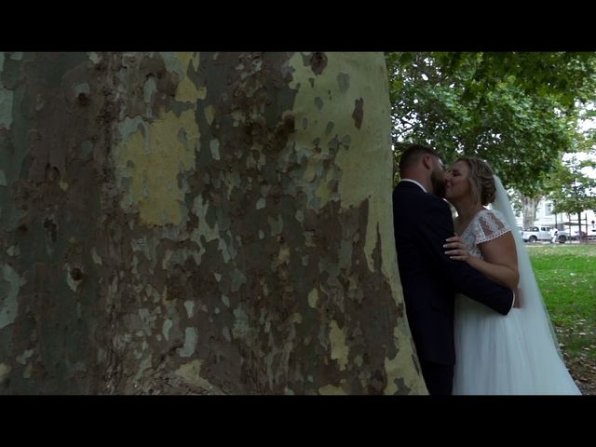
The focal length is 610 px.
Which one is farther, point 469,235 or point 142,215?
point 469,235

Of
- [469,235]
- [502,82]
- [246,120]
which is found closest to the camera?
[246,120]

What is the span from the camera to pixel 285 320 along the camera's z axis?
2.46 meters

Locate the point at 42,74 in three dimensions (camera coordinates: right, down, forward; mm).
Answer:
(-1167, -682, 2795)

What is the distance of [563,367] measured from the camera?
4.12 meters

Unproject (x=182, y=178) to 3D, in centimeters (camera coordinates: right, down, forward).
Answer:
(-48, -19, 251)

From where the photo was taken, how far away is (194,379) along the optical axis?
2422 mm

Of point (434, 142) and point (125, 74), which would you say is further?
point (434, 142)

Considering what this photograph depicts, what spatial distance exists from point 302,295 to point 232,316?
30 cm

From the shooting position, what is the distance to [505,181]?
44.7 ft

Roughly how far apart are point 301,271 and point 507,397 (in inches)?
36.0

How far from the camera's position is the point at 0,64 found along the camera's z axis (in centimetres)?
283

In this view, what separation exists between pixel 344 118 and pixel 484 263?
161cm

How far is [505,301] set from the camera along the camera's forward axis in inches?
146

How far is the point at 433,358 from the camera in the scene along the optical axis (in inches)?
131

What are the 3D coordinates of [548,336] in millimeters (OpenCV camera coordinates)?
(1645, 744, 4027)

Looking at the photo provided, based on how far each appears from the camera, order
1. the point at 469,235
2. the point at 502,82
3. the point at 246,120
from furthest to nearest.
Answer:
the point at 502,82 > the point at 469,235 > the point at 246,120

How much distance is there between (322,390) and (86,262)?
1.18 meters

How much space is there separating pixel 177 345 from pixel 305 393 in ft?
1.81

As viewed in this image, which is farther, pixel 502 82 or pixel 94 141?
pixel 502 82

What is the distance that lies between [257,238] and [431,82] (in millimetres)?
12134

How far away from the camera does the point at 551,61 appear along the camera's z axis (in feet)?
26.0

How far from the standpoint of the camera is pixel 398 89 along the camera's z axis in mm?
11742
